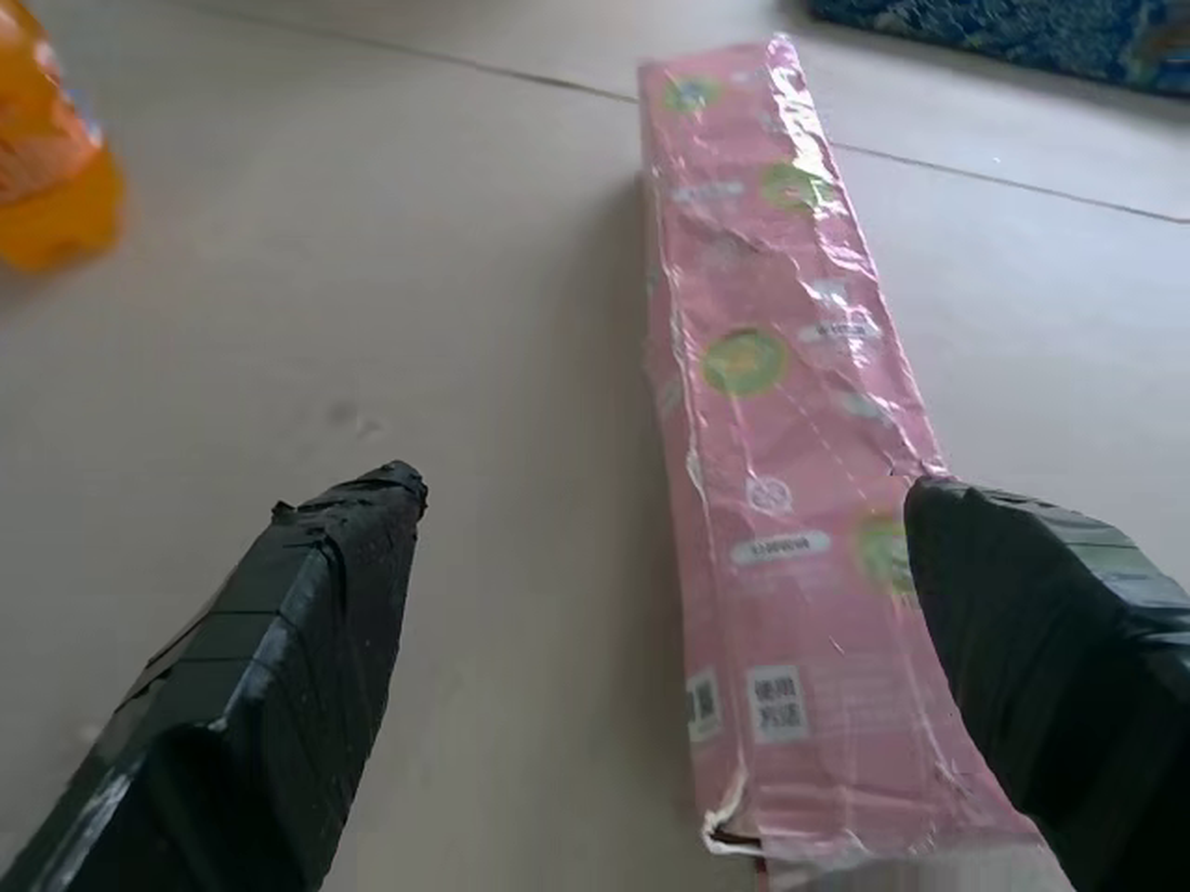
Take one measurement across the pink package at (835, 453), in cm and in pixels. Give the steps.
True span ≈ 6.2 cm
Edges: (672, 488), (932, 433)
Span in the image = √((932 − 672)² + (488 − 433)²) = 266 px
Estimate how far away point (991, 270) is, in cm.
28.0
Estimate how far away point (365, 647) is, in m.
0.079
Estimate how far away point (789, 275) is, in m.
0.203
